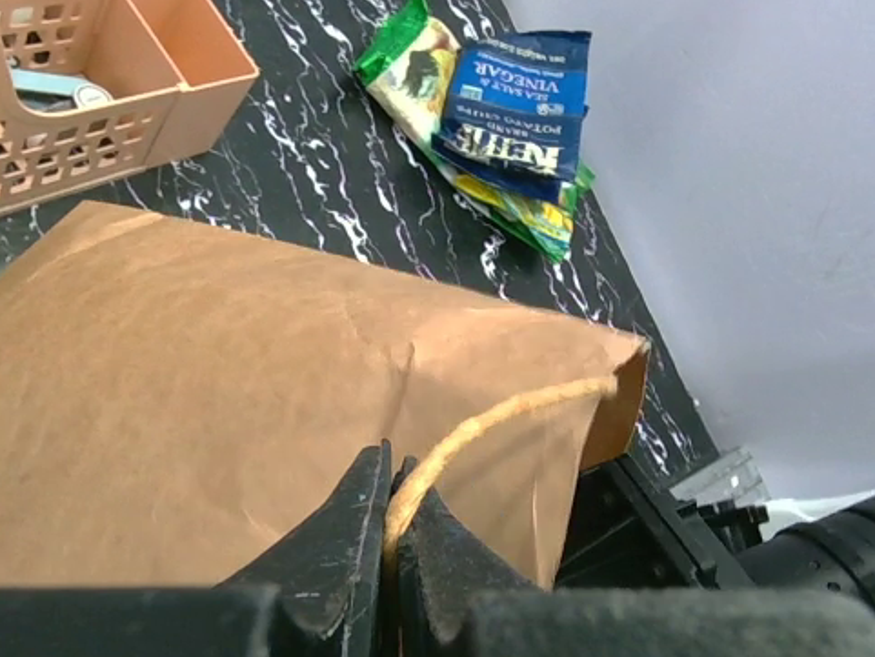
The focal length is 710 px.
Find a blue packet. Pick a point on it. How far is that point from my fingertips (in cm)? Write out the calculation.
Where the fingertips would meet: at (391, 467), depth ~ 14.9 cm
Blue packet: at (515, 106), depth ~ 72.1 cm
Ahead = object depth - fingertip depth = 72.1 - 14.9 = 57.2 cm
Right of the fingertips ~ 11.9 cm
Down from the fingertips ~ -29.3 cm
Total distance = sqrt(ahead**2 + right**2 + down**2) = sqrt(57.2**2 + 11.9**2 + (-29.3)**2) = 65.4 cm
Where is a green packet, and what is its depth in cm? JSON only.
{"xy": [406, 66], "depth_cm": 67.3}
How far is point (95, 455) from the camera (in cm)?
21.2
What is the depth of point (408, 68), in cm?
67.3
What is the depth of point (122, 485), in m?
0.20
